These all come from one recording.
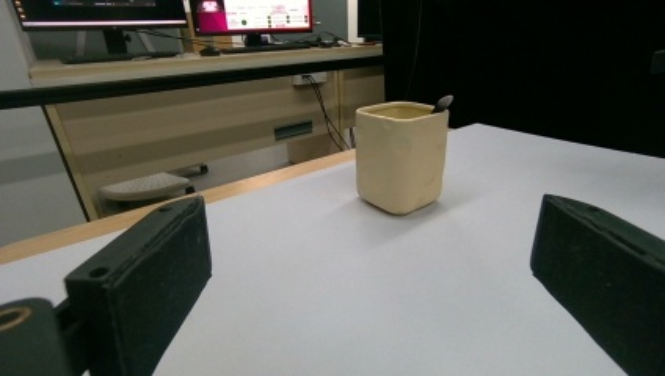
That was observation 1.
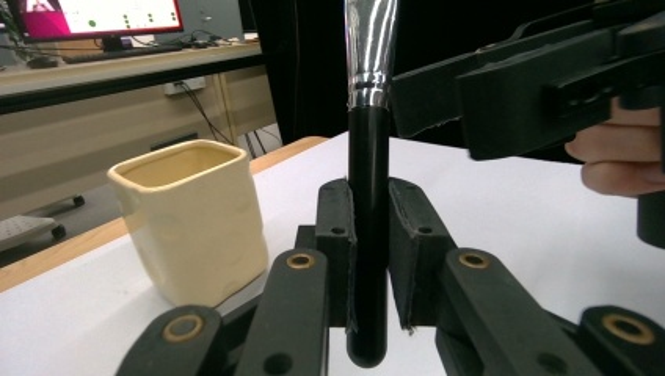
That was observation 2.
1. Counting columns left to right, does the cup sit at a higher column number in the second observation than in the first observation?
no
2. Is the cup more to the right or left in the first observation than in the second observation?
right
